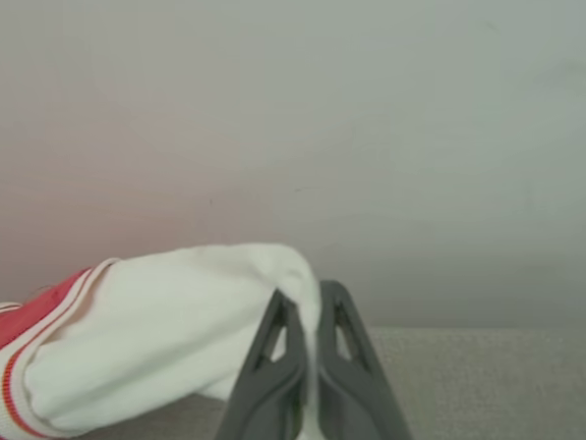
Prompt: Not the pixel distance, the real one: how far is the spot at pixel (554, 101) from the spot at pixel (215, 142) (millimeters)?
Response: 216

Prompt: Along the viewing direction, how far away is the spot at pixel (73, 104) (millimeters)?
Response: 322

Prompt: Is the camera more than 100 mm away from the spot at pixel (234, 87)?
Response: Yes

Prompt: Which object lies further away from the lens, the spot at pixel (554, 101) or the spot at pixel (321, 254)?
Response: spot at pixel (321, 254)

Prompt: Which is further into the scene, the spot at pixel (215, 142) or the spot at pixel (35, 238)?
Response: spot at pixel (35, 238)

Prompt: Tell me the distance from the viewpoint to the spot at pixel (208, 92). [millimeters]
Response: 313

